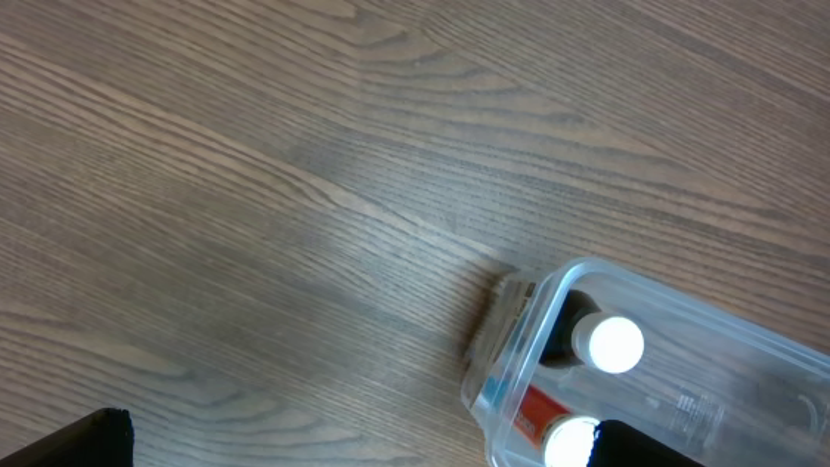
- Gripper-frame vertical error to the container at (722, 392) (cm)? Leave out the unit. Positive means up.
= -18
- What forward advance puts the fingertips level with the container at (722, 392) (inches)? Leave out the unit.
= 9
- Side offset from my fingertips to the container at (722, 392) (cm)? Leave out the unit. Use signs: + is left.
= -29
